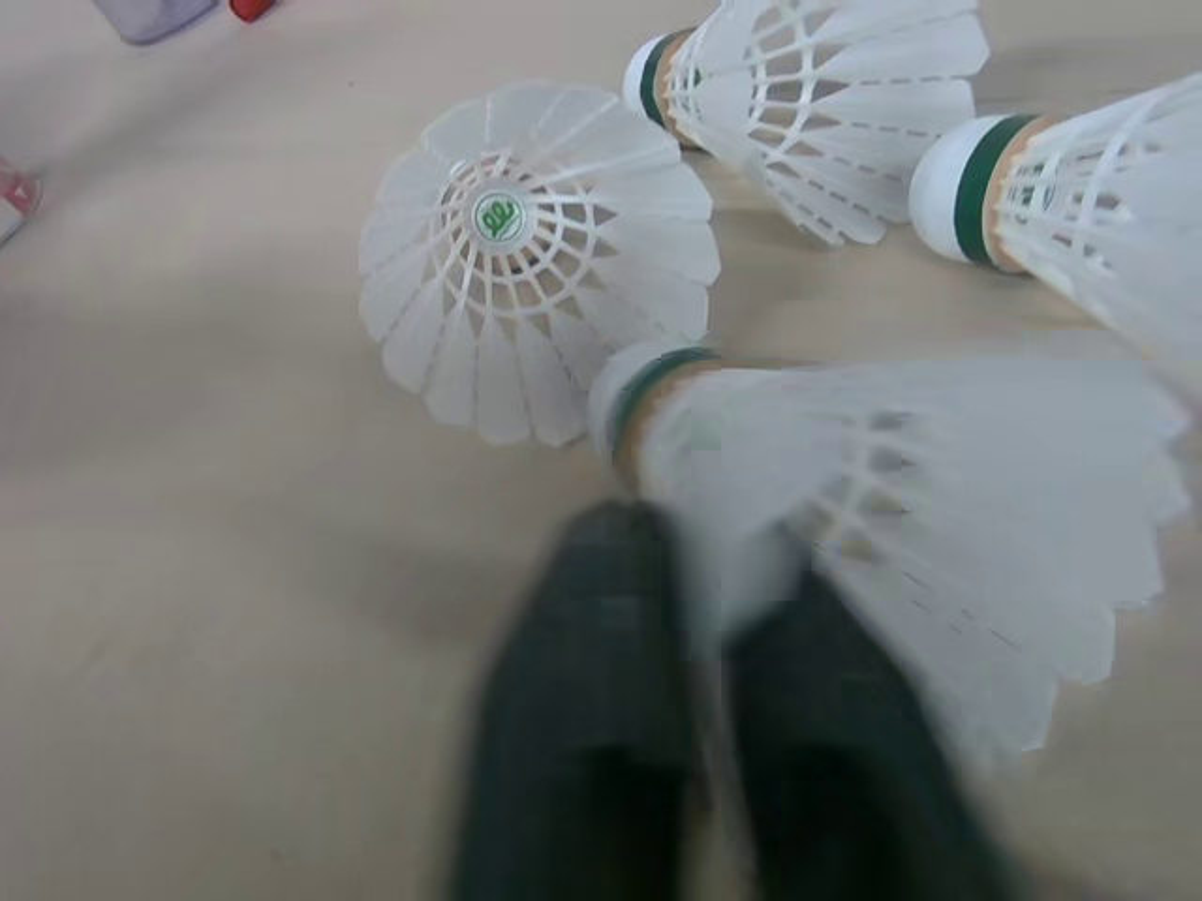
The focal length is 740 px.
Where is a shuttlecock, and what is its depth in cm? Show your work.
Position in the image: (536, 243)
Opposite edges: (389, 374), (673, 143)
Apparent span = sqrt((673 - 389)**2 + (374 - 143)**2) = 366 px
Real span ~ 7.4 cm
Distance from the camera = focal length * real span / apparent span = 740 * 7.4 / 366 = 15.0 cm
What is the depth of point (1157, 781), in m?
0.080
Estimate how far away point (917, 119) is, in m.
0.150
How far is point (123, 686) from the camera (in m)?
0.136
